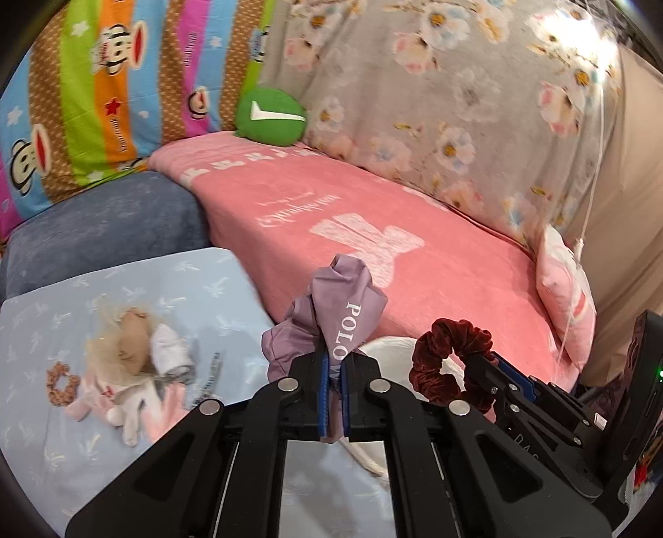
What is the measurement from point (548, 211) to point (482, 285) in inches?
18.85

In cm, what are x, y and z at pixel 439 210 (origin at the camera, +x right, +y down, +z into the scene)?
(37.3, -21.9, 86.6)

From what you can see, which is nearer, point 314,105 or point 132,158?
point 132,158

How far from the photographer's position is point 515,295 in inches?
22.40

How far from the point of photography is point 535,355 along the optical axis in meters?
0.422

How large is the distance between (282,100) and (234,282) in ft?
3.335

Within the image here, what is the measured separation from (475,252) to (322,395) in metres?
0.754

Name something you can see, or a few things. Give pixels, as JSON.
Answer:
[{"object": "purple pouch", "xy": [343, 303]}]

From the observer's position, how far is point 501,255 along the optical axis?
28.74 inches

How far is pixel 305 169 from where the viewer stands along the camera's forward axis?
873 millimetres

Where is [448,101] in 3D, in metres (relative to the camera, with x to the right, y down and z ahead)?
(0.399, -0.609, 0.705)

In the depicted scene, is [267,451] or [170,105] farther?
[170,105]

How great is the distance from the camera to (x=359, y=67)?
2.602ft

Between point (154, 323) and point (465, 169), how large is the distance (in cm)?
100.4

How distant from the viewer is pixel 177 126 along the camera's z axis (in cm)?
75.5

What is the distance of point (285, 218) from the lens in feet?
1.879

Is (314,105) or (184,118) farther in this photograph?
(314,105)

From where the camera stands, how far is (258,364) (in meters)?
0.337
